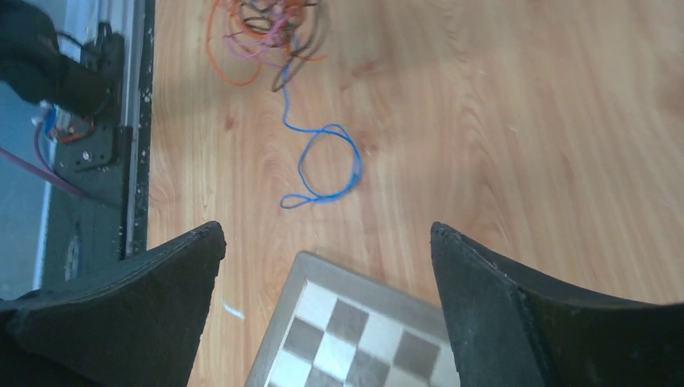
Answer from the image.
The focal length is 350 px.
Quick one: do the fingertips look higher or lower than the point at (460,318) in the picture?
higher
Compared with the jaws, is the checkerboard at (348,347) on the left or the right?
right
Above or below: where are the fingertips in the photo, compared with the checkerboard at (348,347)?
above
